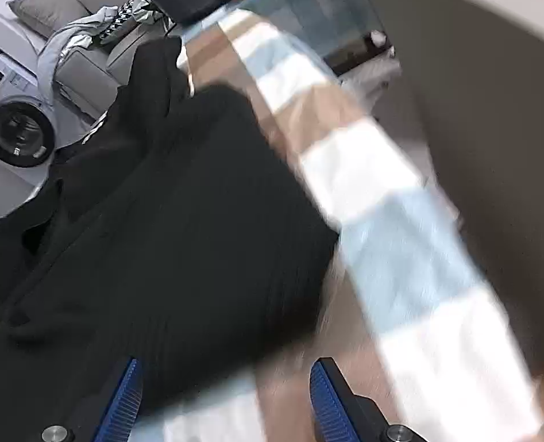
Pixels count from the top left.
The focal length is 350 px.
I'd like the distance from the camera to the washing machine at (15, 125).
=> approx. 1840 mm
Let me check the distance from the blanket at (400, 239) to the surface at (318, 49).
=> approx. 980 mm
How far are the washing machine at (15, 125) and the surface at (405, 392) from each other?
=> approx. 2558 mm
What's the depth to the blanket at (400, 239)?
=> approx. 158 mm
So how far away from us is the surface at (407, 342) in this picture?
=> approx. 129 mm
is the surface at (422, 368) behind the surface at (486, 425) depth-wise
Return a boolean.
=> true
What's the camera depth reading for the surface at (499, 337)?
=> approx. 112 mm
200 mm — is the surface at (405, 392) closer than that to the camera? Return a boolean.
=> true
